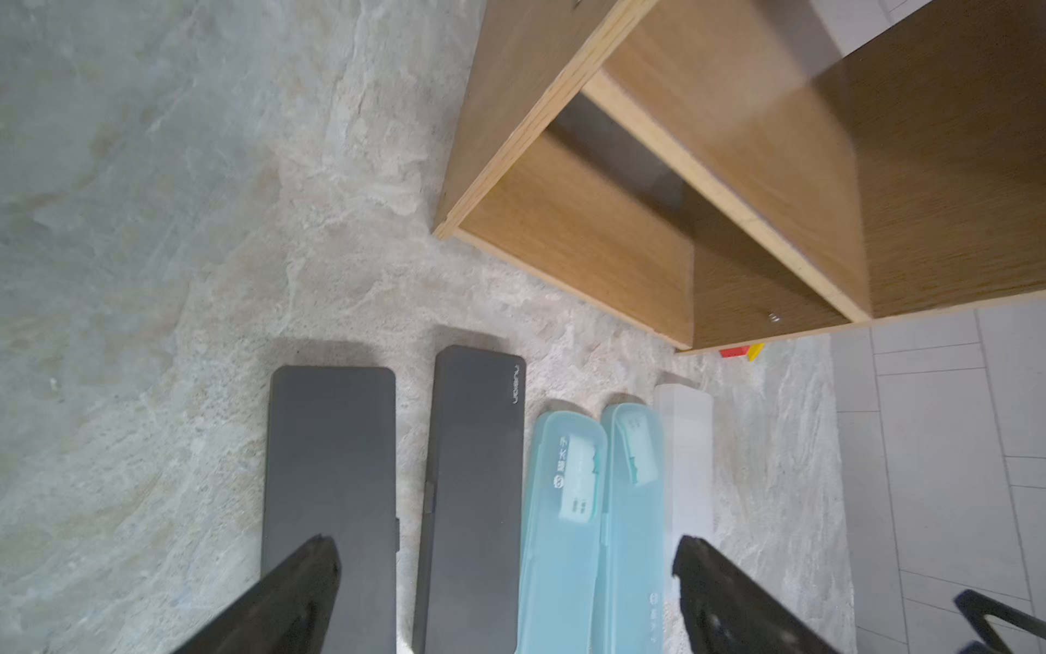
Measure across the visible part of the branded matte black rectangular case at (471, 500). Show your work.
True size ≈ 7.1 cm
Edge pixels: (424, 499), (521, 503)
Size in the image = √((521 − 424)² + (503 − 499)²) = 97 px
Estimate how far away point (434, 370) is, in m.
0.272
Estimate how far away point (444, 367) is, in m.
0.256
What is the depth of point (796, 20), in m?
0.289
